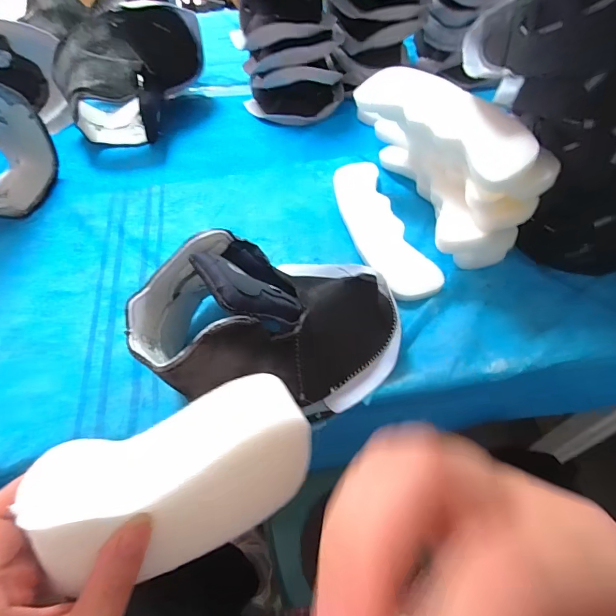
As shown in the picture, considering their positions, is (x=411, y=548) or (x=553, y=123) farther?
(x=553, y=123)

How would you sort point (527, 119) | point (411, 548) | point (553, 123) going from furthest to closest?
1. point (527, 119)
2. point (553, 123)
3. point (411, 548)

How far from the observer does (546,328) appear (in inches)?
18.13

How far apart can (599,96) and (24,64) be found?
88.1cm

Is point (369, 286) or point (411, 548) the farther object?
point (369, 286)

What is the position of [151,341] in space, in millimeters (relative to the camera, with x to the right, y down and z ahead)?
(-146, 32, 370)

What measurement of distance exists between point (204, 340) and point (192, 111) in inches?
24.34

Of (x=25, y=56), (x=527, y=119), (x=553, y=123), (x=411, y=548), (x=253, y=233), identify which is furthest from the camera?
(x=25, y=56)

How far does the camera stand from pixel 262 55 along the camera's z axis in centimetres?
70.0

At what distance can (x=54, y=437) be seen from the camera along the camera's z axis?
0.401 metres

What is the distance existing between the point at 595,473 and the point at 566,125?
2.894ft

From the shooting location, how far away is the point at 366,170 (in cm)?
60.1

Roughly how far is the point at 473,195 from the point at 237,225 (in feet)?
1.022

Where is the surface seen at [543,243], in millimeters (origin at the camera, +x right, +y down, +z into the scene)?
(293, -81, 495)

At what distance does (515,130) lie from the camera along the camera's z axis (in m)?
0.419

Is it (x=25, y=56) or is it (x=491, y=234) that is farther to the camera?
(x=25, y=56)

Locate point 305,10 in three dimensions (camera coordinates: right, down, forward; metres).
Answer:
(-0.004, -0.508, 0.680)

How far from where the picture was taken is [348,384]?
42.3 cm

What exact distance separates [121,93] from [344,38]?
0.411 meters

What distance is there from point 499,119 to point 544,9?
10.5cm

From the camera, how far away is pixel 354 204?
0.566 meters

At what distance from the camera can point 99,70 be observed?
0.604 m

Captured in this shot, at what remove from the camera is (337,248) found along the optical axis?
0.546 metres
